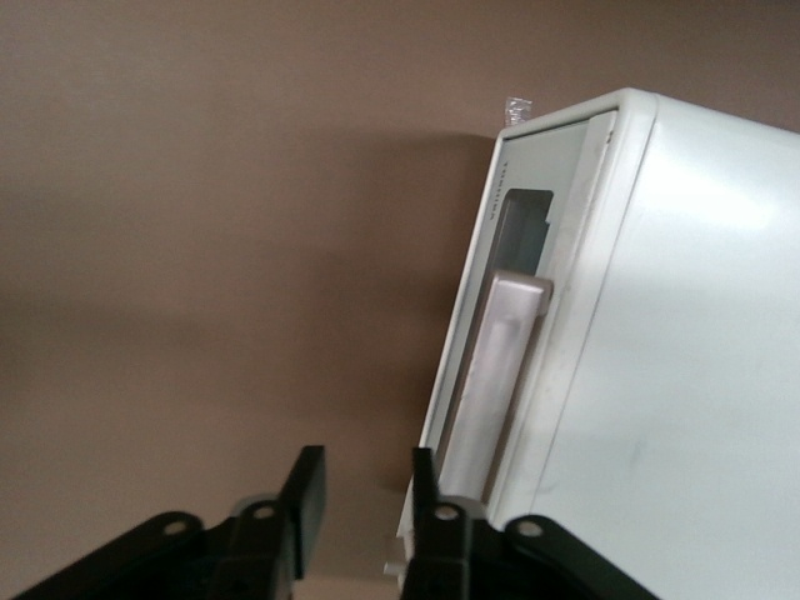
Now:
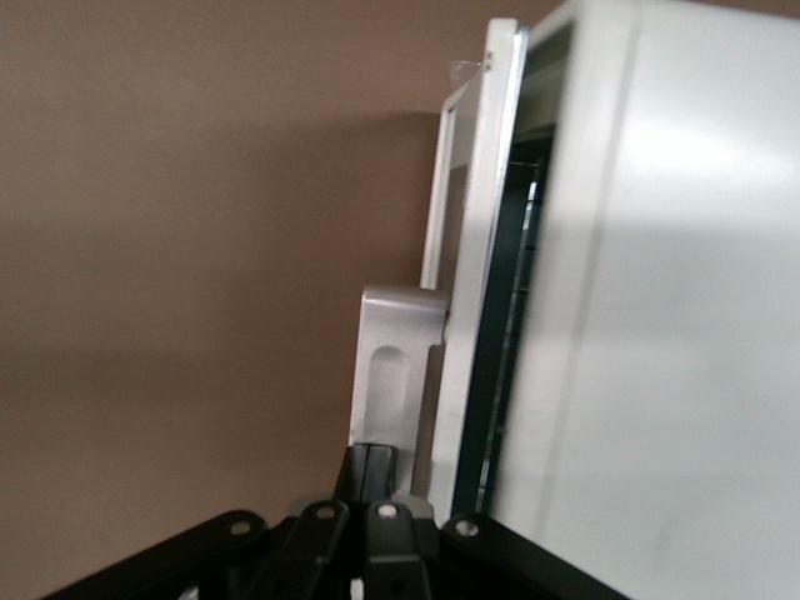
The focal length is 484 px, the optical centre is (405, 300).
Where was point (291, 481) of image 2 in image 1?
[328, 426]
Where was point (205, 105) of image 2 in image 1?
[307, 108]
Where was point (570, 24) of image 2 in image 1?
[615, 108]
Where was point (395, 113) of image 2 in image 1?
[456, 133]
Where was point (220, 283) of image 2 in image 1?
[296, 252]
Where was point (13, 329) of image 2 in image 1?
[125, 269]
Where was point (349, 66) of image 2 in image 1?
[425, 92]
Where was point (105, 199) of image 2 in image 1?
[216, 173]
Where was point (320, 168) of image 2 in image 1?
[390, 169]
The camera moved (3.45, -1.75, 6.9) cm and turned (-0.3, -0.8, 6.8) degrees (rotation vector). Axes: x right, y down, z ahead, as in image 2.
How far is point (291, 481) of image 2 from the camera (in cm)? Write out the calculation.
In image 1: (328, 426)
Lens distortion: small
With the camera's turn undone = (328, 426) rotated by (0.3, 0.8, -6.8) degrees = (350, 431)
Disparity in x = 350 - 291 = 59 px
Pixels from centre = 350 - 405 = -55 px
Depth = (focal length · move right - pixels from centre · move ahead) / disparity = (484 · 3.45 - (-55) · 6.9) / 59 = (1669.8 - (-379.5)) / 59 = 2049.3 / 59 = 34.7 cm
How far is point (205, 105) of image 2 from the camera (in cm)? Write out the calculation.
In image 1: (307, 108)
Lens distortion: small
With the camera's turn undone = (307, 108) rotated by (0.3, 0.8, -6.8) degrees = (292, 118)
Disparity in x = 292 - 205 = 87 px
Pixels from centre = 292 - 405 = -113 px
Depth = (focal length · move right - pixels from centre · move ahead) / disparity = (484 · 3.45 - (-113) · 6.9) / 87 = (1669.8 - (-779.7)) / 87 = 2449.5 / 87 = 28.2 cm
